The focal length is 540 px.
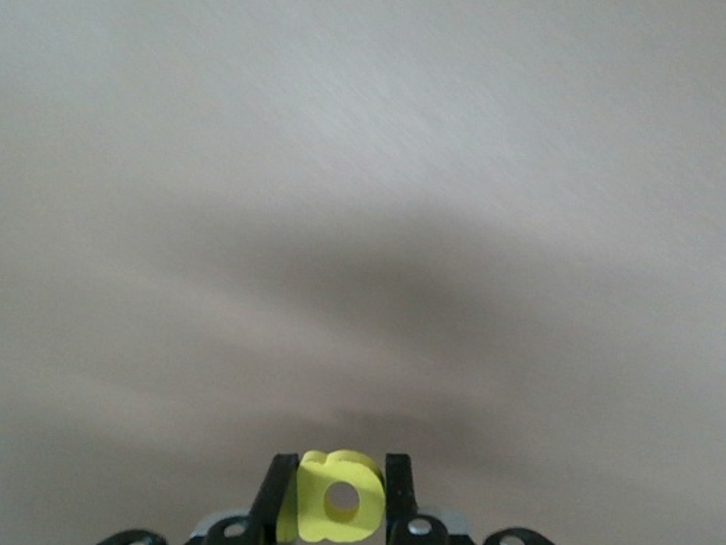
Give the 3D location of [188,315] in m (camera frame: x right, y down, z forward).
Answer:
(-0.070, 0.017, 0.219)

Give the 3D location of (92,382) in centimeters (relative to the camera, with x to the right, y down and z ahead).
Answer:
(-11.3, 4.6, 22.7)

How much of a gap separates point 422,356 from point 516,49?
119 millimetres

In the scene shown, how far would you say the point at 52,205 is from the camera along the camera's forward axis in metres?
0.216

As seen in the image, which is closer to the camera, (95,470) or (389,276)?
(389,276)

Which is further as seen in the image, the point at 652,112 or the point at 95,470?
the point at 95,470

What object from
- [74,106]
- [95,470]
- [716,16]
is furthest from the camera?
[95,470]

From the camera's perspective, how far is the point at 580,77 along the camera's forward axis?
19.3cm

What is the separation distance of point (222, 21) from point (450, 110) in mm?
90

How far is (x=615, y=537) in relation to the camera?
0.720ft

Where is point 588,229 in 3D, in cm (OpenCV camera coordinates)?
(8.5, -1.6, 20.1)

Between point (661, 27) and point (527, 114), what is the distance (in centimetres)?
5.4

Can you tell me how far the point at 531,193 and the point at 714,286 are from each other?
7.9cm

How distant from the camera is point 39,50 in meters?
0.207

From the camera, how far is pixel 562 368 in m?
0.210

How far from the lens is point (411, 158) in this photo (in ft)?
0.664

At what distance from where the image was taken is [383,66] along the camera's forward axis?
19.8 cm

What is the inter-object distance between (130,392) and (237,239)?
81 millimetres

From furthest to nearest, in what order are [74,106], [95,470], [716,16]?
1. [95,470]
2. [74,106]
3. [716,16]

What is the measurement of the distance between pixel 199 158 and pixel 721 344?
0.701 feet

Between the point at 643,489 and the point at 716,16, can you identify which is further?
the point at 643,489

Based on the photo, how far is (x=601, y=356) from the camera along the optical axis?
20.8 cm

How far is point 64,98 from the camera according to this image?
20.9 centimetres
